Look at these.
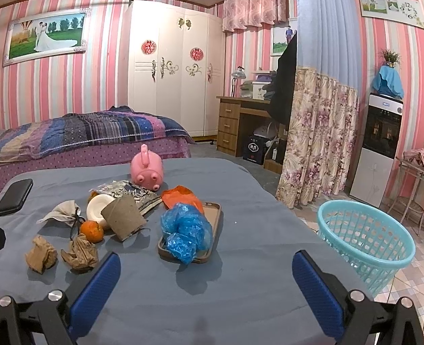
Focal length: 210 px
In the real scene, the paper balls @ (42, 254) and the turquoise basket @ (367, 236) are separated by 67.8 centimetres, point to point.
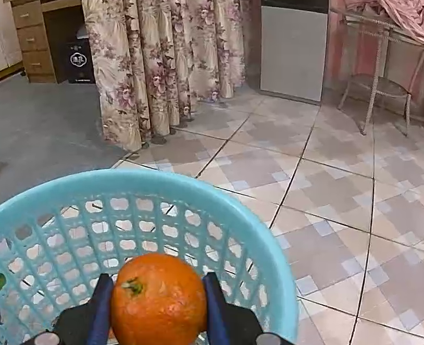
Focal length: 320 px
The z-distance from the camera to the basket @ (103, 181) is 26.5 centimetres.
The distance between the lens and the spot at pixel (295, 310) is 15.5 centimetres.
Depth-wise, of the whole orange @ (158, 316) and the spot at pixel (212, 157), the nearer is the whole orange @ (158, 316).
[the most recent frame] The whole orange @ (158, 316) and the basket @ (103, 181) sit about 19.2 centimetres from each other.
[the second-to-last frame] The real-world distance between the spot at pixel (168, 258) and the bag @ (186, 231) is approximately 5.1 centimetres.
